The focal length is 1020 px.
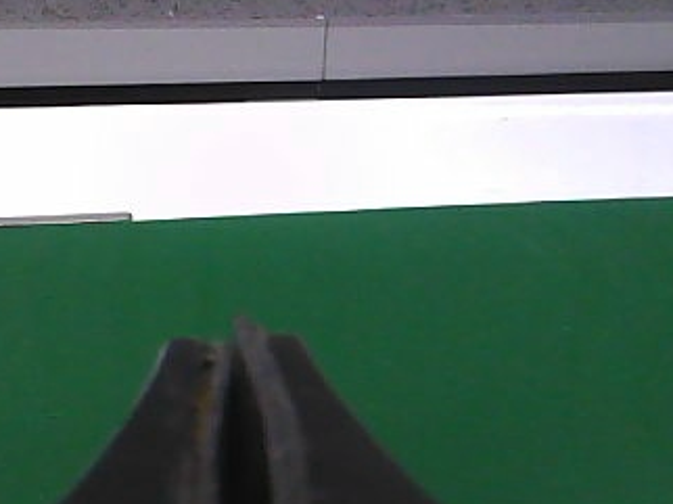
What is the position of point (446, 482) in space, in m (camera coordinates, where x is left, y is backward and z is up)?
(-0.034, -0.334, -0.071)

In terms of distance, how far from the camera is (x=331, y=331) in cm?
37.8

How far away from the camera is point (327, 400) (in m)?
0.102

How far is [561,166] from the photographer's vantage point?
57.4 centimetres

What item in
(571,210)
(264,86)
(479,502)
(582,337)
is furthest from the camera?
(264,86)

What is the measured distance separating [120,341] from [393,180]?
0.228m

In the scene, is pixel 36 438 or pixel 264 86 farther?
pixel 264 86

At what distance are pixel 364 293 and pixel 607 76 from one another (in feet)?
1.016

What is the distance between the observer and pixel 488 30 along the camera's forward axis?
59.6 centimetres

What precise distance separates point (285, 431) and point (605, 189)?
19.35 inches

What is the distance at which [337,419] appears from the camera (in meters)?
0.098

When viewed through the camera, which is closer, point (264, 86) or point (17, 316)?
point (17, 316)

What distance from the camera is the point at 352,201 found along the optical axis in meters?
0.542

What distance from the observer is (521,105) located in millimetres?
616

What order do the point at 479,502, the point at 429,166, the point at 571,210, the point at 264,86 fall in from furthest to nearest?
the point at 264,86 → the point at 429,166 → the point at 571,210 → the point at 479,502

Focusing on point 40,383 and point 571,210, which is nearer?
point 40,383

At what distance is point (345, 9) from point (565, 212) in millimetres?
200

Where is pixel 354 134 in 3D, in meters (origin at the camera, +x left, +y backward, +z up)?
(-0.010, -0.586, 0.067)

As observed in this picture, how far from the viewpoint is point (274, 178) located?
21.69 inches

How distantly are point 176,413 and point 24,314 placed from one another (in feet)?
0.965

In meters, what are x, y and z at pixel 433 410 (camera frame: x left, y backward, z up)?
(-0.032, -0.355, -0.053)

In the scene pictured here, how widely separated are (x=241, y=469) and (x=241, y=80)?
51.1cm

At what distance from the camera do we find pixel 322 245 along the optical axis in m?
0.412
